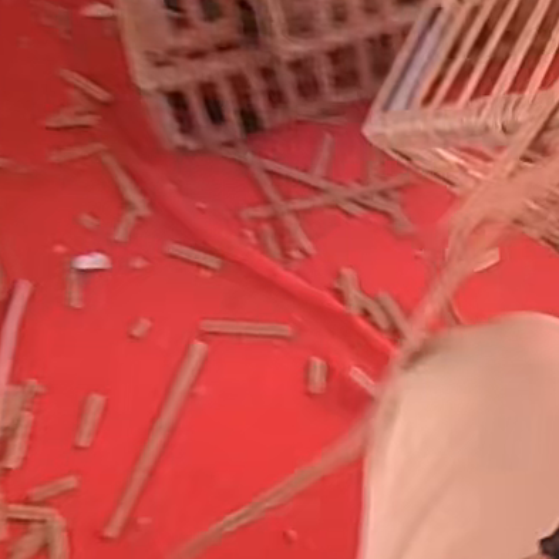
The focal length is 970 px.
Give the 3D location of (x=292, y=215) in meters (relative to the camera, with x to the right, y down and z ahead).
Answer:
(0.015, -0.074, 1.117)

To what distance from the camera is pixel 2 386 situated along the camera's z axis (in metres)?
1.072

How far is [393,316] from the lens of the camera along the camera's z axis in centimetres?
104.0

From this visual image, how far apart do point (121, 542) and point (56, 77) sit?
0.570m

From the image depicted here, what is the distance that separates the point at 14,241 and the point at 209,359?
268 mm

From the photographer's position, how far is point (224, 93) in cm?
106.7

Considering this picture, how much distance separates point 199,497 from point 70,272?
291 mm

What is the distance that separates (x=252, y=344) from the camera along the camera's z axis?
3.455ft

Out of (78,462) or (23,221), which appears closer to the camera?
(78,462)

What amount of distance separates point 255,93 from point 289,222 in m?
0.151

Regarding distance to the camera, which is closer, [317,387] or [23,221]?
[317,387]

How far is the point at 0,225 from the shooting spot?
3.781 ft

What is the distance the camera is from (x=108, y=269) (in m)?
1.122

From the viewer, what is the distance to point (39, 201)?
1164 mm

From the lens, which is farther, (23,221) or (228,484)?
(23,221)

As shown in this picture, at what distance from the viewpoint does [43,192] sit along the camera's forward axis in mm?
1171

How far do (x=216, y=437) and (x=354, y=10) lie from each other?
1.486ft

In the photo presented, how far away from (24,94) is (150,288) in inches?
12.63

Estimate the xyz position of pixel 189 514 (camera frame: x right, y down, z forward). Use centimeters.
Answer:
(-8.1, 22.2, 100.1)

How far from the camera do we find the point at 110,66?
1.226 metres

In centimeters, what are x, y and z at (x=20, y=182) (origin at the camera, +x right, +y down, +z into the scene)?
(-29.5, -11.6, 117.6)
